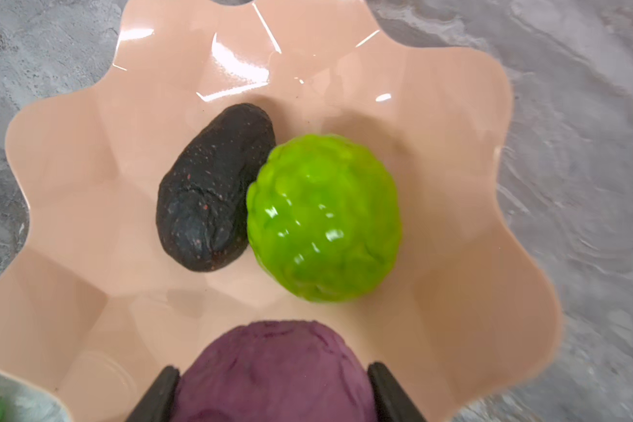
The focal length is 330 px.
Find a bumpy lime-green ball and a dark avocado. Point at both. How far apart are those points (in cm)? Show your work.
Bumpy lime-green ball: pixel (323, 219), depth ≈ 13.2 cm
Dark avocado: pixel (213, 195), depth ≈ 16.2 cm
Gap across the image ≈ 5.1 cm
Depth gap = 16.2 − 13.2 = 3.0 cm
Total distance = √(gap across the image² + depth gap²) = √(5.1² + 3.0²) = 5.9 cm
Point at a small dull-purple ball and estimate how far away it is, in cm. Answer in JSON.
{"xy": [272, 415], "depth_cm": 6.8}
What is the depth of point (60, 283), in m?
0.17
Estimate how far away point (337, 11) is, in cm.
17.5
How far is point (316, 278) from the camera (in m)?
0.14
